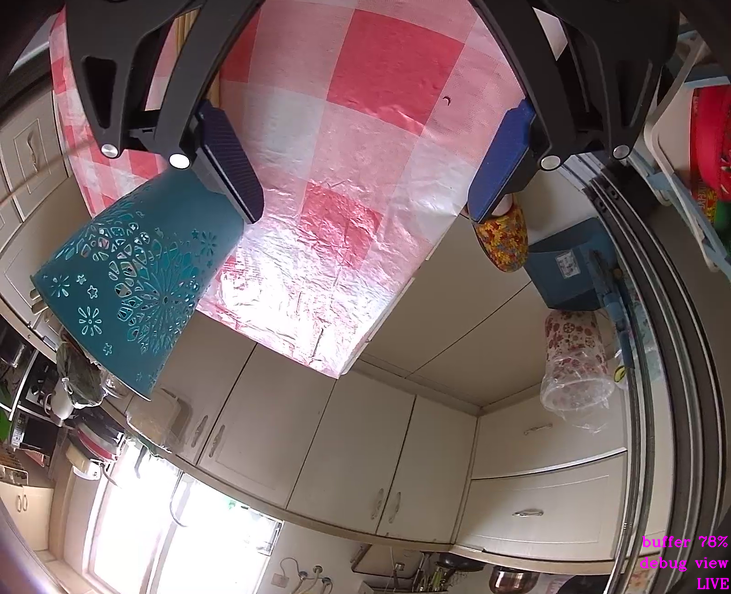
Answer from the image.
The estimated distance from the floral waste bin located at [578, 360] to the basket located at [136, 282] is 80.0 cm.
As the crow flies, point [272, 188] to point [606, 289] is 51.8 cm.
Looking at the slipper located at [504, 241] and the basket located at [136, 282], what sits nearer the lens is the basket.
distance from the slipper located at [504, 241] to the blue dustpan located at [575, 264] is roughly 27.4 cm
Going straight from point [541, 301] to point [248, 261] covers 78.7 cm.
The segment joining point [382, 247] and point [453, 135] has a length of 9.1 cm.
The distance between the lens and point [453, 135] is 11.9 cm.
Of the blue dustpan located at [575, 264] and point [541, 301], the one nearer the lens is the blue dustpan located at [575, 264].
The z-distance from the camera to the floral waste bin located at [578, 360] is 54.5 cm.
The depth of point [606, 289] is 35.8 cm.
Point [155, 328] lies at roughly 13.8 cm from the camera.
